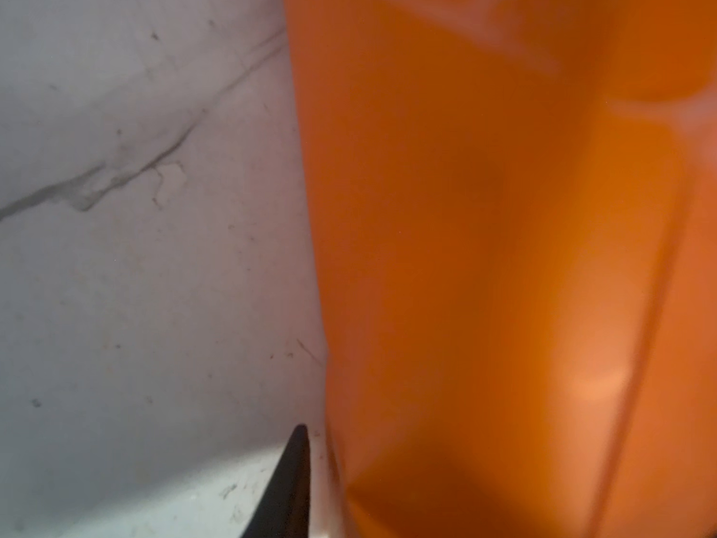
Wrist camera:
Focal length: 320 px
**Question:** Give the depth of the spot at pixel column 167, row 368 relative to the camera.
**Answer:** Roughly 86mm.

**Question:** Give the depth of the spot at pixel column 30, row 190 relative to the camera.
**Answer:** Roughly 67mm.

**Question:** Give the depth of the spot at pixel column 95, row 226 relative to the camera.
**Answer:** Roughly 73mm.

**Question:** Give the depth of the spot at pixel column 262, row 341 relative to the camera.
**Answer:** Roughly 96mm.

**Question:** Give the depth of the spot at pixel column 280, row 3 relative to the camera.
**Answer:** Roughly 80mm.

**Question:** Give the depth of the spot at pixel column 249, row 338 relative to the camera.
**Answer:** Roughly 94mm.

